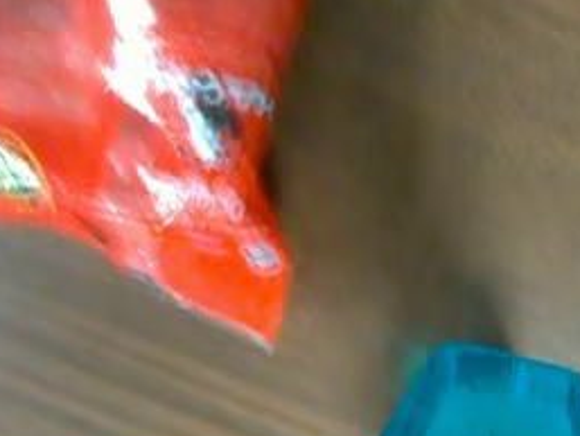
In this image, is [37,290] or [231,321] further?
[37,290]

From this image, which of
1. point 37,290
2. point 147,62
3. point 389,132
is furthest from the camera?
point 37,290

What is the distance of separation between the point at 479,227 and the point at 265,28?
0.085m

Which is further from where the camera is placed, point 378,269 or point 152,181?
point 378,269

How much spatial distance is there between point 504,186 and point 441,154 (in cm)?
2.2

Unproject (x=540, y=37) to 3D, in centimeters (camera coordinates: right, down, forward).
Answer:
(7.5, -5.5, 21.6)

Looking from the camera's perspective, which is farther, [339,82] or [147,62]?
[339,82]

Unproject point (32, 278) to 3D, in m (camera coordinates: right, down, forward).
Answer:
(-0.081, 0.021, 0.261)

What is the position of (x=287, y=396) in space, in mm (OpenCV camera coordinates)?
(0, 59, 243)

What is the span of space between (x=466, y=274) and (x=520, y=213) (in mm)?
26

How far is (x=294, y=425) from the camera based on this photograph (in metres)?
0.243

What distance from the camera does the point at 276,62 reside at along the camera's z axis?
20.7cm

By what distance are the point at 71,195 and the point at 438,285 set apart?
0.108m

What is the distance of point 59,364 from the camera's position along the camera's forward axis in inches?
10.27

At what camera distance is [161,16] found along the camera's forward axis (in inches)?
7.98

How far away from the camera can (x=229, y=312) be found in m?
0.222

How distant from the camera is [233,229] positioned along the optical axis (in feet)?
0.688

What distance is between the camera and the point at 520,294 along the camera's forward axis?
0.222 meters

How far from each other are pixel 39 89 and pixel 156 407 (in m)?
0.106

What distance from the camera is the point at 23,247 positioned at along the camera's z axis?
0.260 meters

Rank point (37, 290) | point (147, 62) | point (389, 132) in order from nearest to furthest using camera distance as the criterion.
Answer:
point (147, 62)
point (389, 132)
point (37, 290)

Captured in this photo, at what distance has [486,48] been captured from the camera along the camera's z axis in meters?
0.221

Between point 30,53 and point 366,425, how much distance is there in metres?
0.144
